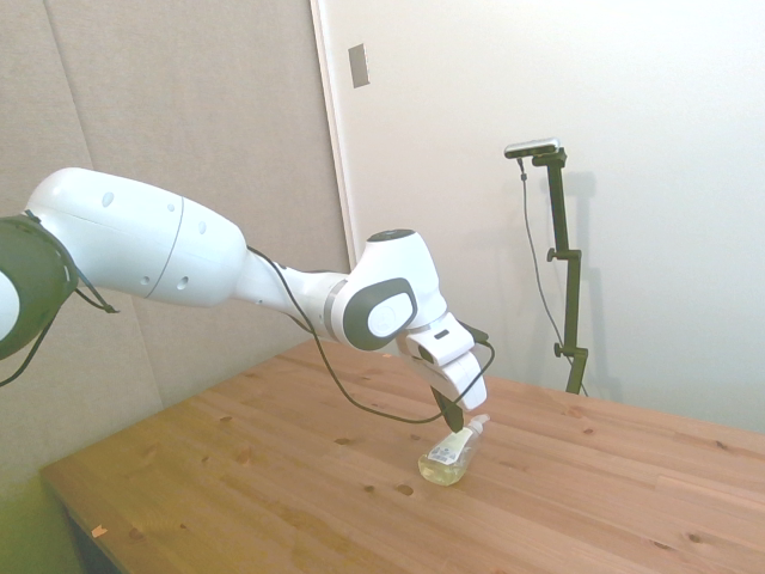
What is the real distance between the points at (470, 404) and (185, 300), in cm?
38.0
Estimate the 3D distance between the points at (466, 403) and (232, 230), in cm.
37.1
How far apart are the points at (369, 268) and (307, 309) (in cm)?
11.2
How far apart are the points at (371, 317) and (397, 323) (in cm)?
4.0
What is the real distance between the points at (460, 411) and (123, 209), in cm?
54.5
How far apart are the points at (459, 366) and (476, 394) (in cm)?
4.5
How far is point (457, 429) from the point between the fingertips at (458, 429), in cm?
1.4
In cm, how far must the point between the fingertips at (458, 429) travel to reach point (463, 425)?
1.6
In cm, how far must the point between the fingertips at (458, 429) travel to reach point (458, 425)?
2.0
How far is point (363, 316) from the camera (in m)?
0.572
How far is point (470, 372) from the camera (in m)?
0.629
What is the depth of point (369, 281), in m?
0.592
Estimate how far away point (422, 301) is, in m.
0.639
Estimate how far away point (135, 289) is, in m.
0.448
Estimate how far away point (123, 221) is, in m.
0.414
